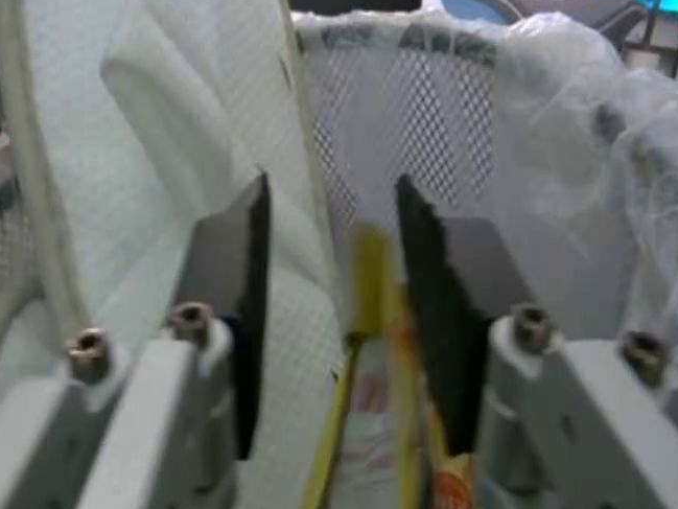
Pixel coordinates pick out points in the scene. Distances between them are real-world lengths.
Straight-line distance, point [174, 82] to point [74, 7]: 36 mm.
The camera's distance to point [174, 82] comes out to 153 mm.
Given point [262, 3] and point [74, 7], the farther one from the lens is point [262, 3].
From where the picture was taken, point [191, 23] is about 168 mm away.
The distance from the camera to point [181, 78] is 155 mm.
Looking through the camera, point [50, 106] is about 140 mm away.
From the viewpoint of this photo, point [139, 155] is 157 mm away.
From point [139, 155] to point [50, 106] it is 28 mm.
